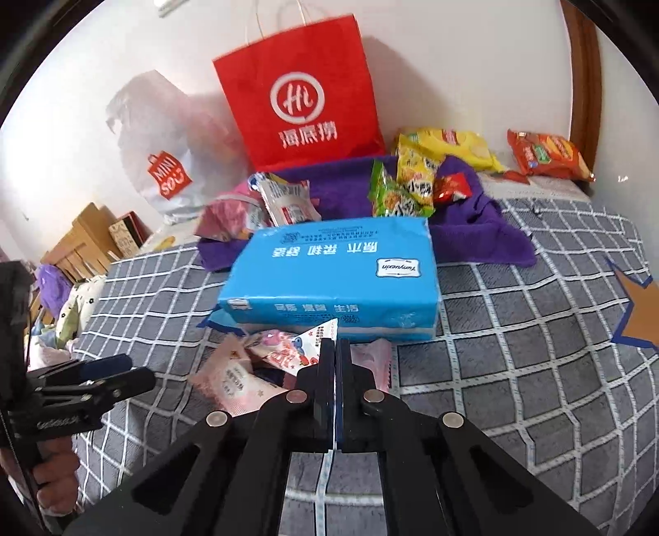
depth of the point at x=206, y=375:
15.4 cm.
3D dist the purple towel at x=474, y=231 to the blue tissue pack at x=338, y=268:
12.9 cm.
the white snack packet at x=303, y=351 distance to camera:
14.5 cm.
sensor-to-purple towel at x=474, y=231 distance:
19.7 cm.
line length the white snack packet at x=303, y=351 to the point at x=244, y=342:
5.0 cm.
